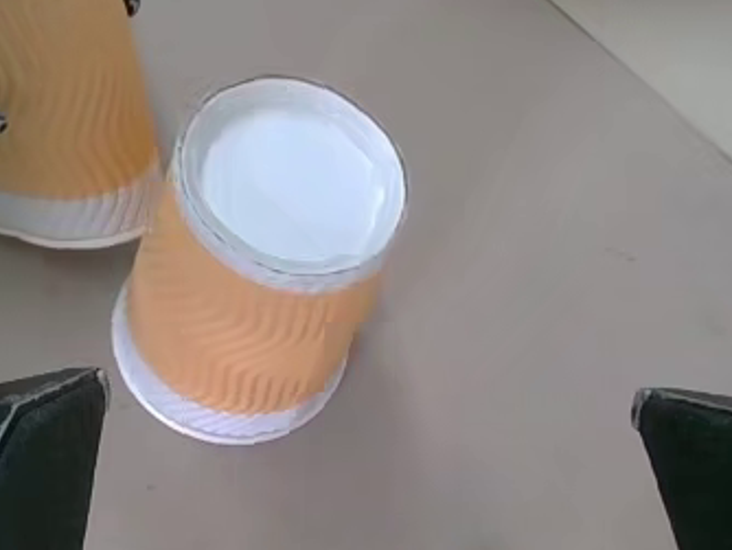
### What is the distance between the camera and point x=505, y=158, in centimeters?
32.3 centimeters.

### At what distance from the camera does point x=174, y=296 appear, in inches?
7.9 inches.

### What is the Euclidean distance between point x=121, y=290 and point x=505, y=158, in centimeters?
14.9 centimeters.

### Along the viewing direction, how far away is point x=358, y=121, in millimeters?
202 millimeters.

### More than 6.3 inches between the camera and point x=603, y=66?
Yes.

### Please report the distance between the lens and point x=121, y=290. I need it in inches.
9.7 inches.

